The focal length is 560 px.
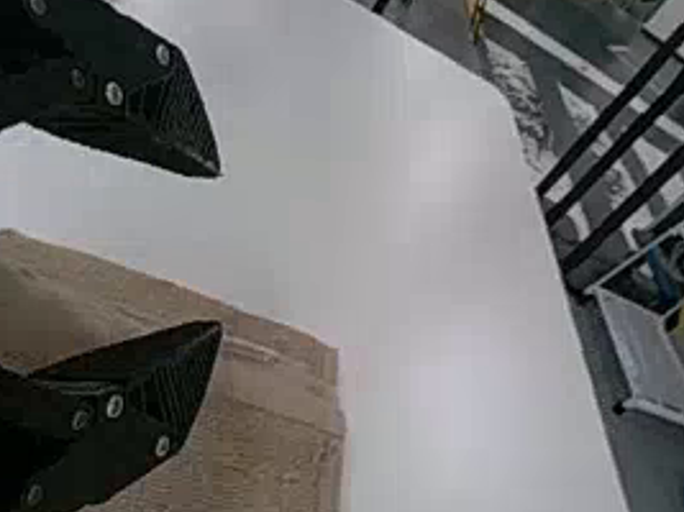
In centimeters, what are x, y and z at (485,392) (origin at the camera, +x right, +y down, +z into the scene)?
(9.8, 9.3, 36.9)

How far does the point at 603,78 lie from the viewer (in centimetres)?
560.1

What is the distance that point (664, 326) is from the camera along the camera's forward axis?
7.358 ft

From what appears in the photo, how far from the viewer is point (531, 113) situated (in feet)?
11.78

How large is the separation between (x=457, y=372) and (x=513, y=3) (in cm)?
616.6

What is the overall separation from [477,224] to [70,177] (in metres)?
0.34

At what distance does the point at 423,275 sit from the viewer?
1.395 ft

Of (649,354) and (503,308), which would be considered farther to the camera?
(649,354)

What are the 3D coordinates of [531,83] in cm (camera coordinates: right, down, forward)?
(145.6, -133.1, 409.4)

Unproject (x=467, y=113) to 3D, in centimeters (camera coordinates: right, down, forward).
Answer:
(15.9, -18.0, 68.7)

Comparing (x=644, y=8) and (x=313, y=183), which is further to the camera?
(x=644, y=8)

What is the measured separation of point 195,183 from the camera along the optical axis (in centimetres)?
37.6

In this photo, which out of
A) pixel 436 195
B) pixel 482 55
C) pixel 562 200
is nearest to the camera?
pixel 436 195

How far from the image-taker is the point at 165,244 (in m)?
0.33

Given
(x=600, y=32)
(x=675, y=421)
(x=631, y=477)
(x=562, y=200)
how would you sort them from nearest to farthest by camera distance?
(x=631, y=477), (x=675, y=421), (x=562, y=200), (x=600, y=32)

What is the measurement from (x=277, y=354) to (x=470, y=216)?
0.912 feet

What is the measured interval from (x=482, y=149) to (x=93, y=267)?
0.47 m

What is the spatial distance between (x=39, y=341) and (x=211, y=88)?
0.893 ft

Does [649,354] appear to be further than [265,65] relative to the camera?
Yes

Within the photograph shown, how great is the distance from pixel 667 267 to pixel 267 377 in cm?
259.4

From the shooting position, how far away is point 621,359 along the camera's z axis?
1893 mm

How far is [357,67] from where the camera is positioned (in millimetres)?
619

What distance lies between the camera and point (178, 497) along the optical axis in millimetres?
238
